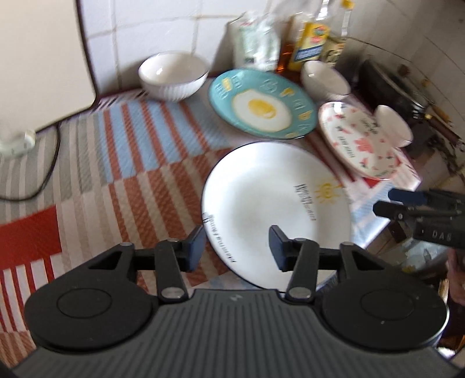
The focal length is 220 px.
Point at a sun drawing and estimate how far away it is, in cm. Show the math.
Position in the image: (327, 192)
Edge pixels: (325, 202), (330, 181)
Size in pixels = sqrt((330 - 325)^2 + (202 - 181)^2) = 22 px
Physical size ≈ 3.1 cm
Distance = focal length * physical size / size in pixels = 220 * 3.1 / 22 = 31.0 cm
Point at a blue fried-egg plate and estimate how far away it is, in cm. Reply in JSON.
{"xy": [261, 108], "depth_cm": 38.3}
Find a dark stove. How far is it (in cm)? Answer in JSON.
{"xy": [386, 87], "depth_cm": 45.7}
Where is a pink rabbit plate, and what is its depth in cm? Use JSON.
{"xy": [363, 140], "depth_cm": 41.1}
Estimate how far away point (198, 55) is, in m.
0.39
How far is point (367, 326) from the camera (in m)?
0.04
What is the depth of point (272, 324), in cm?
4.7
